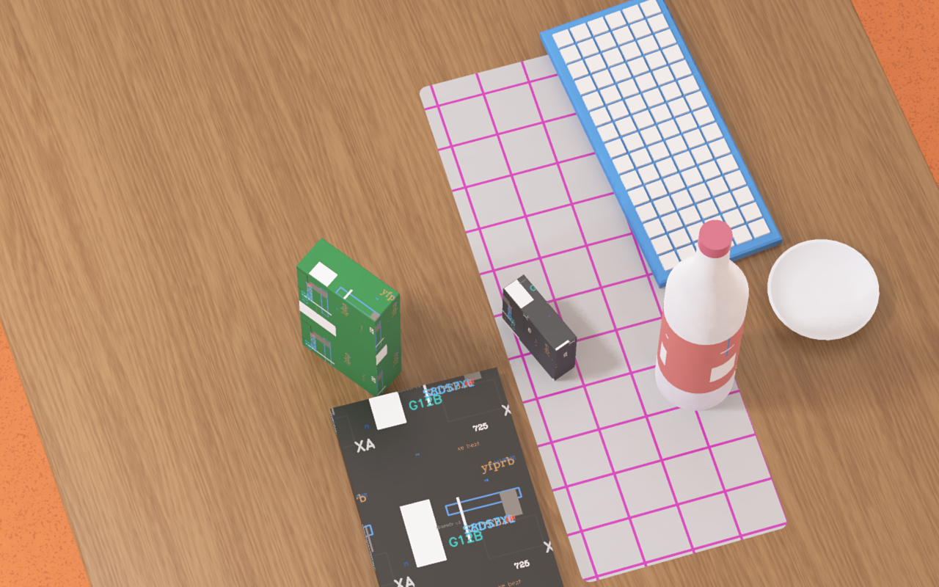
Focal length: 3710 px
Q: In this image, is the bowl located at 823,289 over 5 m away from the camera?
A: no
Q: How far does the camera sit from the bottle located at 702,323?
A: 3.37 m
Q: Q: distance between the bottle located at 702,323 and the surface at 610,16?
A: 0.46 m
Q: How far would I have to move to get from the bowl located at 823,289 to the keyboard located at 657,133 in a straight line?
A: 0.23 m
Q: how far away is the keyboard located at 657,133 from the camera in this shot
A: 3.65 m
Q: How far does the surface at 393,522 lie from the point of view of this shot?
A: 3.47 m
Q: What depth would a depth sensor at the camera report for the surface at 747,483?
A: 3.51 m
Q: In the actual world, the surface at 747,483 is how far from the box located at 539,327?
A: 0.25 m
